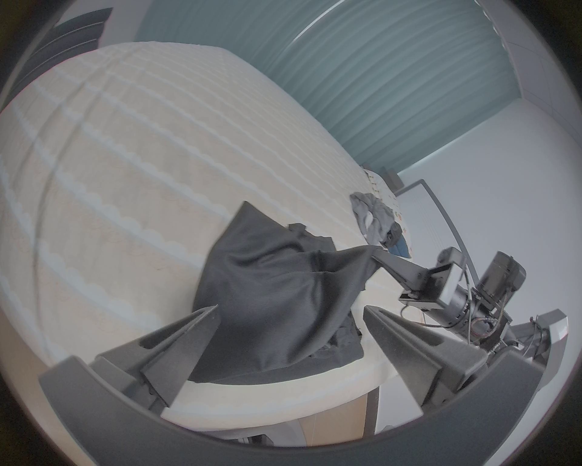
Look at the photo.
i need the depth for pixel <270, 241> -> 20.2 centimeters or so.
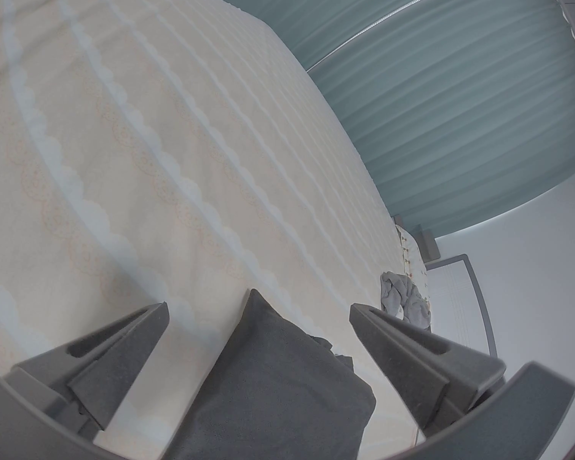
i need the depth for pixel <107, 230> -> 9.2 centimeters or so.
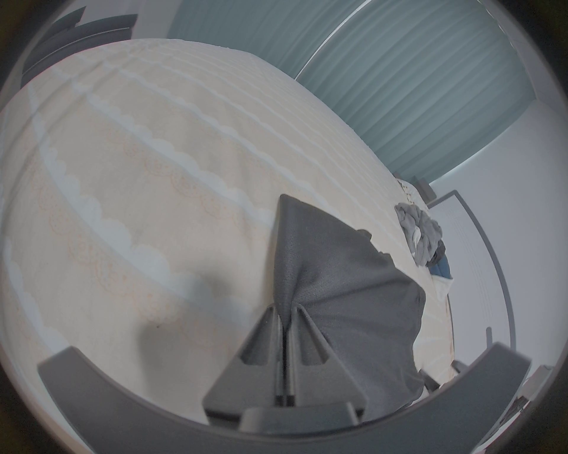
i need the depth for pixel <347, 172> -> 31.1 centimeters or so.
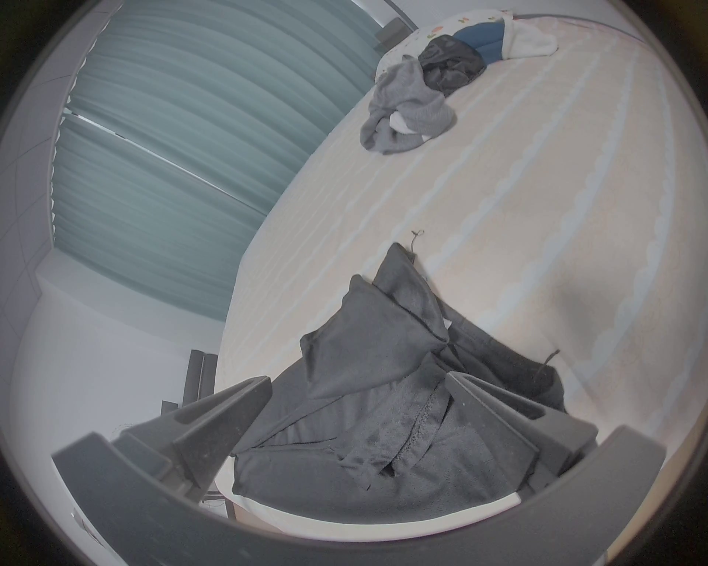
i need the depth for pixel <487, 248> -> 14.7 centimeters or so.
